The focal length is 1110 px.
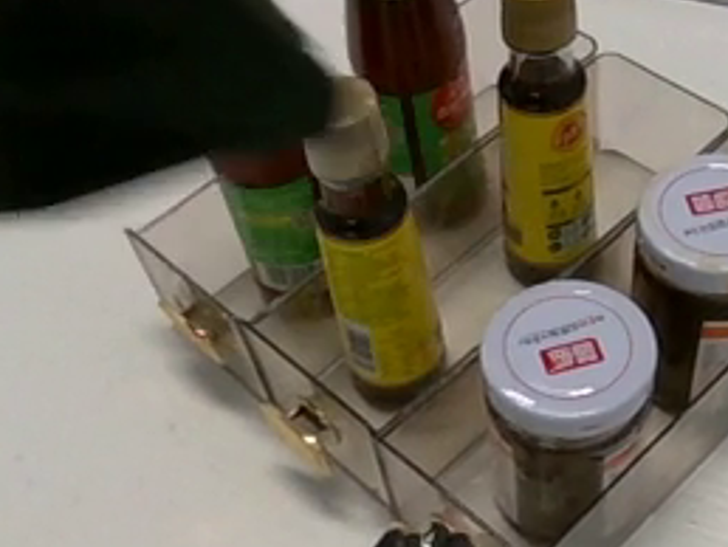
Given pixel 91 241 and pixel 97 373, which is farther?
pixel 91 241

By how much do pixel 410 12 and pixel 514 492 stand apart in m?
0.200

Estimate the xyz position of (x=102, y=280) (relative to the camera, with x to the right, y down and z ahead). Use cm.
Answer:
(-12.9, 0.5, 57.2)

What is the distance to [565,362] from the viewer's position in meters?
0.376

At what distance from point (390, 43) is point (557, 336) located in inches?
6.36

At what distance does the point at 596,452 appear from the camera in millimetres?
374

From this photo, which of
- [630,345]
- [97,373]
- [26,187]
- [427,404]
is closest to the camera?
[26,187]

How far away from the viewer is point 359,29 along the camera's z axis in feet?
1.589

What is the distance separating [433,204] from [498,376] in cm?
15.3

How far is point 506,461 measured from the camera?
40.1cm

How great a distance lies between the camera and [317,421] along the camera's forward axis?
0.448m

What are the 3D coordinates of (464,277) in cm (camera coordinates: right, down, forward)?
(4.9, 0.3, 53.5)

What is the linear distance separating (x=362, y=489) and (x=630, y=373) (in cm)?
14.6

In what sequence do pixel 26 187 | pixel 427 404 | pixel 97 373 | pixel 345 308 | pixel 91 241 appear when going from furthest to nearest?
1. pixel 91 241
2. pixel 97 373
3. pixel 427 404
4. pixel 345 308
5. pixel 26 187

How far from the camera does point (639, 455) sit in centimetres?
39.1

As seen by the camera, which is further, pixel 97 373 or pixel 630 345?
pixel 97 373

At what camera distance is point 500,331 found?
1.277ft

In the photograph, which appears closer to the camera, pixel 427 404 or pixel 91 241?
pixel 427 404

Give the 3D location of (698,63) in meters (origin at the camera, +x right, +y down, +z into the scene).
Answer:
(0.183, -0.114, 0.609)

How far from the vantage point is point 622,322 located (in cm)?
38.3

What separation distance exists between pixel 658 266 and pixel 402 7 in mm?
152

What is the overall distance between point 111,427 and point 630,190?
0.275 meters

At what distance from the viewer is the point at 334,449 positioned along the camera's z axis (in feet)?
1.501
